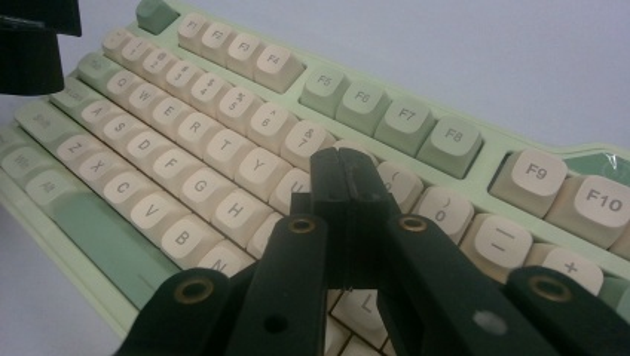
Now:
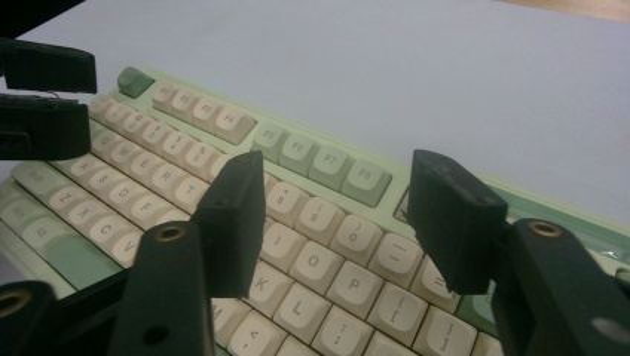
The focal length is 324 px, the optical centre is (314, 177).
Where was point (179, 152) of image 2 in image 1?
[210, 98]
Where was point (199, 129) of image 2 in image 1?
[234, 73]
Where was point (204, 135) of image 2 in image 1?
[240, 80]
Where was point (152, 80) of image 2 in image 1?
[177, 14]
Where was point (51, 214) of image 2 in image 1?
[59, 166]
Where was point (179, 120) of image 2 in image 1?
[209, 62]
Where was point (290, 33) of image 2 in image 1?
out of view
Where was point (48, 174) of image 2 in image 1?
[56, 118]
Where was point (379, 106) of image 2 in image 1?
[447, 57]
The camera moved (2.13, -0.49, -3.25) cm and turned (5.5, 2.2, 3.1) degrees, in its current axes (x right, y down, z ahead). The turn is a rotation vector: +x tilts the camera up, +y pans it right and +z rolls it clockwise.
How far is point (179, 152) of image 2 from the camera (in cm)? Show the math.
Match in image 1: (210, 98)
Lens distortion: small
With the camera's turn undone = (210, 98) rotated by (-5.5, -2.2, -3.1) degrees = (195, 135)
Shift in y = 135 - 152 = -17 px
Pixels from centre = 135 - 177 = -42 px
Depth = (focal length * move down - pixels from centre * move ahead) / shift = (324 * (-0.49) - (-42) * (-3.25)) / (-17) = (-158.76 - 136.5) / (-17) = -295.26 / (-17) = 17.4 cm
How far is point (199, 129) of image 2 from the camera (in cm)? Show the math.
Match in image 1: (234, 73)
Lens distortion: small
With the camera's turn undone = (234, 73) rotated by (-5.5, -2.2, -3.1) degrees = (218, 110)
Shift in x = 218 - 199 = 19 px
Pixels from centre = 218 - 314 = -96 px
Depth = (focal length * move right - pixels from centre * move ahead) / shift = (324 * 2.13 - (-96) * (-3.25)) / 19 = (690.12 - 312) / 19 = 378.12 / 19 = 19.9 cm
